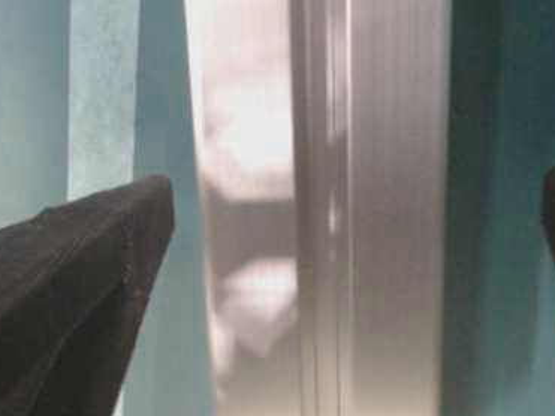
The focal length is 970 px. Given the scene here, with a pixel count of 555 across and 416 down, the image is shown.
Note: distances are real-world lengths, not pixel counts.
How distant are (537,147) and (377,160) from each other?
0.062 meters

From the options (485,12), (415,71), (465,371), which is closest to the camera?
(415,71)

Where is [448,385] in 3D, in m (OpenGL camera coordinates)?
(0.034, -0.035, -0.191)

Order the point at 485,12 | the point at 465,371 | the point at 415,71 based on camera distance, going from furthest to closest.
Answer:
the point at 465,371, the point at 485,12, the point at 415,71

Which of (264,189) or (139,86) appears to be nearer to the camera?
(264,189)

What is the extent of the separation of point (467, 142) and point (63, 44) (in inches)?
2.86

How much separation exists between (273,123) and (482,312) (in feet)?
0.274

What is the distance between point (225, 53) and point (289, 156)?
0.015 metres

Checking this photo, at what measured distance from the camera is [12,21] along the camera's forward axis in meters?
0.168

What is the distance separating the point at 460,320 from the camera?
0.609 feet

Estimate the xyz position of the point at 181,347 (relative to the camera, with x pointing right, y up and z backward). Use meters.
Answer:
(-0.018, -0.027, -0.190)

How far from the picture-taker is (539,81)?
0.167m

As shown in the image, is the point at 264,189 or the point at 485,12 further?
the point at 485,12

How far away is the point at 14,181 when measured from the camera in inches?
7.05

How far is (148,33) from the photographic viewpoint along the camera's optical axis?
0.167m

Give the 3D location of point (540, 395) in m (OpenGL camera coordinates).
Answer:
(0.052, -0.037, -0.191)

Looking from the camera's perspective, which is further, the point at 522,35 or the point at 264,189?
the point at 522,35

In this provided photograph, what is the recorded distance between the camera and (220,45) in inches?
4.59

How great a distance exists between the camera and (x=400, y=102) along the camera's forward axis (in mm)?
116

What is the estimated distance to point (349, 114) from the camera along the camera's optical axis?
4.64 inches

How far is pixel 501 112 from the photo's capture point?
16.9cm

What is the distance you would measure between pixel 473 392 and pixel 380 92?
9.5 centimetres

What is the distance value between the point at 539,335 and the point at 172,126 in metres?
0.080
